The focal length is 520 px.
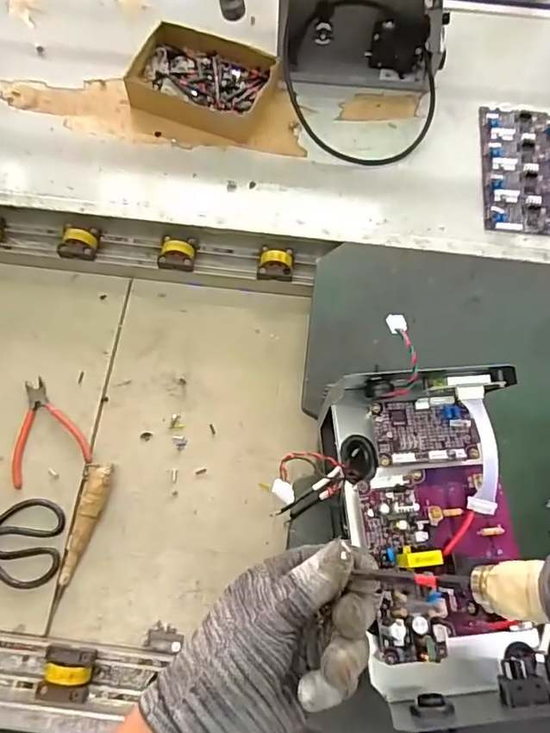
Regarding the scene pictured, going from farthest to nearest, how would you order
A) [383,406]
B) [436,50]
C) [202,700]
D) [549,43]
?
[549,43] → [436,50] → [383,406] → [202,700]

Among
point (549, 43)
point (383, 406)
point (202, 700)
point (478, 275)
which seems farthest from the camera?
point (549, 43)

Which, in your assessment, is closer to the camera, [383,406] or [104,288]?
[383,406]

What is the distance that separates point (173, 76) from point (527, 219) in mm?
589

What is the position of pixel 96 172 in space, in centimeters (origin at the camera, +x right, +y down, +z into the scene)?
(-27.2, -29.5, 79.7)

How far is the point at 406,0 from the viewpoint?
2.614 feet

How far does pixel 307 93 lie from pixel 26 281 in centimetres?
54.4

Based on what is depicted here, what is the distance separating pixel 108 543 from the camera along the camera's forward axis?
673 millimetres

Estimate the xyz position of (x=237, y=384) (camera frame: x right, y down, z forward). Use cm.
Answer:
(-5.4, 2.6, 75.9)

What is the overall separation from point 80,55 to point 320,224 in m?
0.524

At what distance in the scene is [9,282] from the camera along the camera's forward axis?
800mm

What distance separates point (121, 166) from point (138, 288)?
0.187 metres

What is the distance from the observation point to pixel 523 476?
0.626 meters

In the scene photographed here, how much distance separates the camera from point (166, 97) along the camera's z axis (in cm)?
80.1

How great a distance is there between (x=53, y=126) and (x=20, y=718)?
80.0cm

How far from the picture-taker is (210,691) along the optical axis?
0.949 ft

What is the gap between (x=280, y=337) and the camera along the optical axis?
2.570 ft

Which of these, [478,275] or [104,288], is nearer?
[478,275]

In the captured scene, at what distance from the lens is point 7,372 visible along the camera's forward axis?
76.3cm

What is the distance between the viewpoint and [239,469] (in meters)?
0.718

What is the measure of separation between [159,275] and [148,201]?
10.9cm

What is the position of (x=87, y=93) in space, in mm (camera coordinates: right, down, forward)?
(-307, -446, 857)
